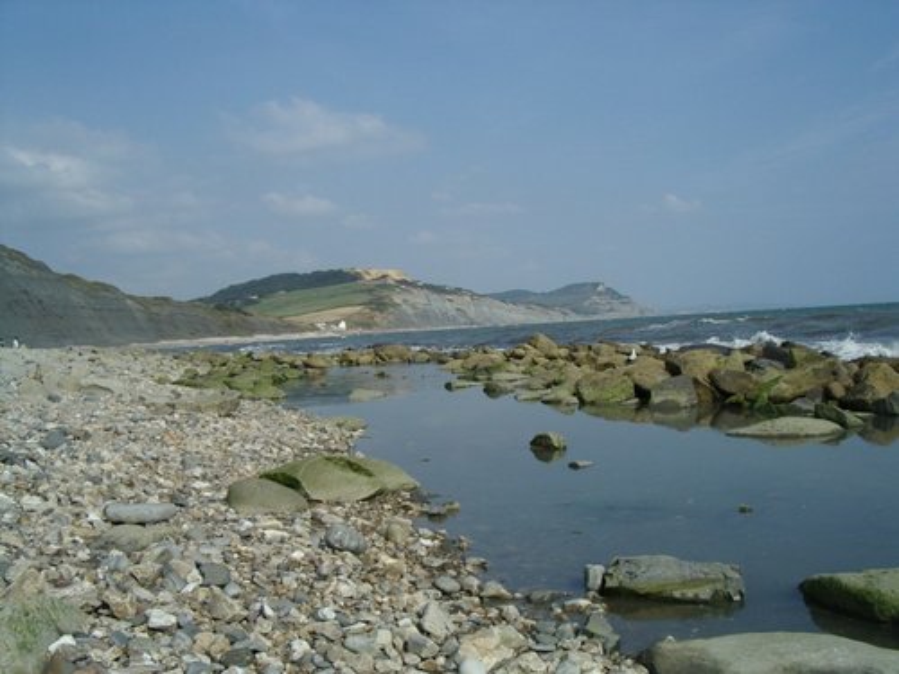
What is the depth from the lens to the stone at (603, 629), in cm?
536.7
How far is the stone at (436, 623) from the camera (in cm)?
522.9
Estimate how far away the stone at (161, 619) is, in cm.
455.5
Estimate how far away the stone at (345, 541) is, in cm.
675.0
